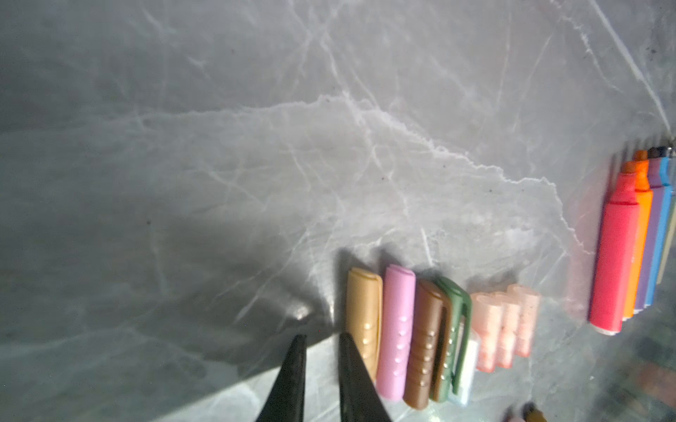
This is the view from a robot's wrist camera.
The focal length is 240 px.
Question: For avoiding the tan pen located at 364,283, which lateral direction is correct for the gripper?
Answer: left

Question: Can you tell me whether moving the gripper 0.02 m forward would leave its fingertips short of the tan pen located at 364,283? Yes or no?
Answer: no

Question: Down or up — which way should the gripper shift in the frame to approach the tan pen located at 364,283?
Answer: up

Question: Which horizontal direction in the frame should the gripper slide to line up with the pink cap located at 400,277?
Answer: right

